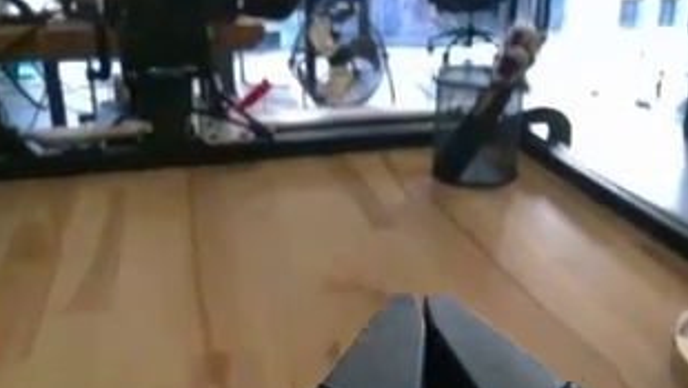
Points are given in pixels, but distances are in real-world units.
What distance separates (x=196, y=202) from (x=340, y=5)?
3477mm

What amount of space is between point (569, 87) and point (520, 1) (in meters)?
0.633

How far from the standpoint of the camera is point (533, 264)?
1.716ft

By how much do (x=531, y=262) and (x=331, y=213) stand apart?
0.177m

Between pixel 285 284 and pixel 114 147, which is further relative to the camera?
pixel 114 147

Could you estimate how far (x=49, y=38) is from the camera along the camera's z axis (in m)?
1.622

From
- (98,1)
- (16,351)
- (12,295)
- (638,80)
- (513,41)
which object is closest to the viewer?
(16,351)

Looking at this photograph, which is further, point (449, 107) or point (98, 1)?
point (449, 107)

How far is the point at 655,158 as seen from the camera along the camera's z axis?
128.23 inches

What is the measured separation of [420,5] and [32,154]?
3.767 m

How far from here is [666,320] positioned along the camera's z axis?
0.451 meters

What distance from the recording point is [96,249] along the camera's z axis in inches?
21.95

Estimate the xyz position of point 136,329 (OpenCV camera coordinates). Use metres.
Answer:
(-0.128, 0.084, 0.449)

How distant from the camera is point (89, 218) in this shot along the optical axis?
615 millimetres

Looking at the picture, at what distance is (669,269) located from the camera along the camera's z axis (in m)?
0.516

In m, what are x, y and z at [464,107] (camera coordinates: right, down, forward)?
(0.113, -0.080, 0.673)

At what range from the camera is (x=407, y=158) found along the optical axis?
76.4 centimetres

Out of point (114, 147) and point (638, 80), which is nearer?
point (114, 147)

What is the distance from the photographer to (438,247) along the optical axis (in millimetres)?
554

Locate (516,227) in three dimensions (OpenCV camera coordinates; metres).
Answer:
(0.141, 0.027, 0.588)

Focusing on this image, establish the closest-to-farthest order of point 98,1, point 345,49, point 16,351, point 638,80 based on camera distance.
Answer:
point 16,351 < point 98,1 < point 345,49 < point 638,80

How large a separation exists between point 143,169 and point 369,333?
680 mm

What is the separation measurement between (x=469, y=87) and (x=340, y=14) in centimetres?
342.8
